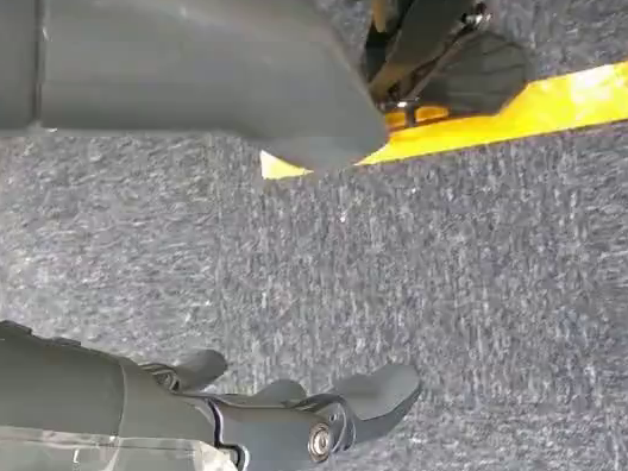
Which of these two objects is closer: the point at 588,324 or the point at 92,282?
the point at 588,324

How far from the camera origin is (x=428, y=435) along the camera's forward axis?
599 mm

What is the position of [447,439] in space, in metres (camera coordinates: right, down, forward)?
(0.153, 0.235, 0.592)

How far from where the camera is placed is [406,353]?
2.006ft

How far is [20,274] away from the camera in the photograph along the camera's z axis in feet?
2.79

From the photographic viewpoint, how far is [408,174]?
61.6cm

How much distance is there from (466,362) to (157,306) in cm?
43.4

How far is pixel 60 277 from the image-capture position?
2.680ft

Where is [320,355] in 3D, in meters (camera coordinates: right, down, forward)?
(0.008, 0.152, 0.650)

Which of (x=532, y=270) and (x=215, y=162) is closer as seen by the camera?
(x=532, y=270)

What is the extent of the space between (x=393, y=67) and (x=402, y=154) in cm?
15.6

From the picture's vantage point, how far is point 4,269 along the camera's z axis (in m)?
0.87

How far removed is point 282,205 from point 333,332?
17.6 cm

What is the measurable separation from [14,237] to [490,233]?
764 mm

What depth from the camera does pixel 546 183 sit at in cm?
56.3

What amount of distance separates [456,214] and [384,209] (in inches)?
3.24

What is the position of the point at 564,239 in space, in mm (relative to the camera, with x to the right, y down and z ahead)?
(262, 5, 555)

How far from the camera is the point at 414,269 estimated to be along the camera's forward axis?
0.61 m

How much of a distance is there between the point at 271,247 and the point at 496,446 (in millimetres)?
354

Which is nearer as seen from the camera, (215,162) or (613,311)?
(613,311)

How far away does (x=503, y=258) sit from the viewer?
0.58 meters
